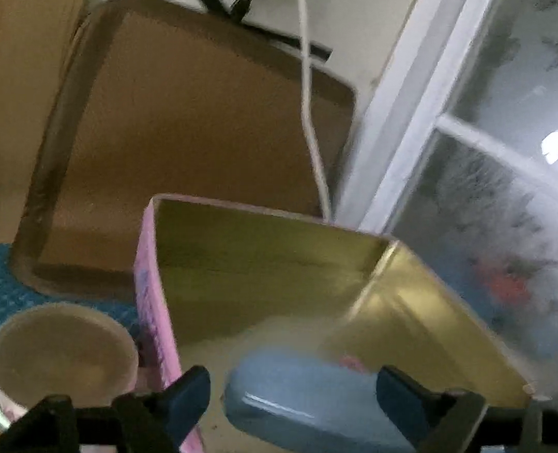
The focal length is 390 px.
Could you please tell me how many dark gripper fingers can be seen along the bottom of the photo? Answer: Two dark gripper fingers can be seen.
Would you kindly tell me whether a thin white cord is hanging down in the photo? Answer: Yes, a thin white cord is hanging down.
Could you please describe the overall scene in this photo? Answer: An open container with a pink outer edge and a yellowish inside sits in the middle, with a smooth blue-grey object in its lower part and dark gripper fingers at the bottom of the view. Behind it, a brown tray with rounded corners stands upright, and a round beige item is at the left. A white-framed window or door with blurry panes is on the right.
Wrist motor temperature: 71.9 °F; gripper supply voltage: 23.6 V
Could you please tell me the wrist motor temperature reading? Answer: The wrist motor temperature is 71.9 °F.
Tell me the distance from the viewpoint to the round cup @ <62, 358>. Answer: Approximately 16.4 cm.
